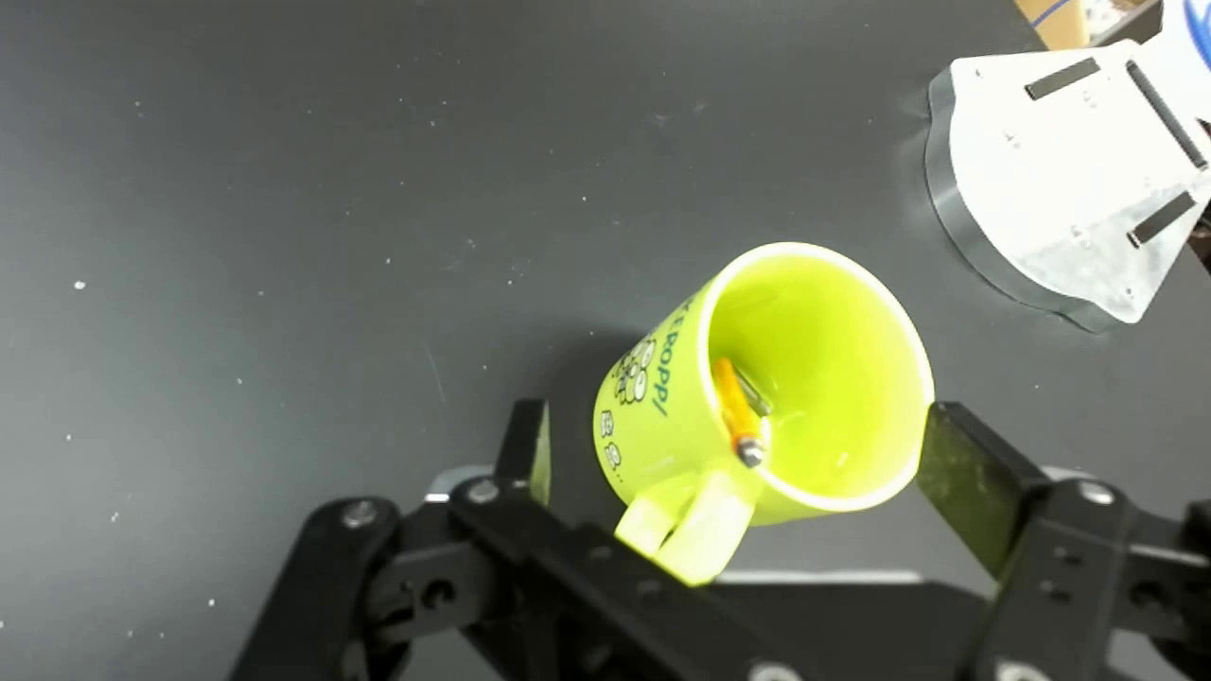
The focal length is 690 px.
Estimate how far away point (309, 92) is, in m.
0.285
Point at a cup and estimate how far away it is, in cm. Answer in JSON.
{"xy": [792, 313], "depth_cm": 25.1}
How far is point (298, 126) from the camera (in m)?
0.279
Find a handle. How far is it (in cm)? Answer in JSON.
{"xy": [687, 537], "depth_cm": 19.5}
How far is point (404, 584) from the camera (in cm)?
11.0
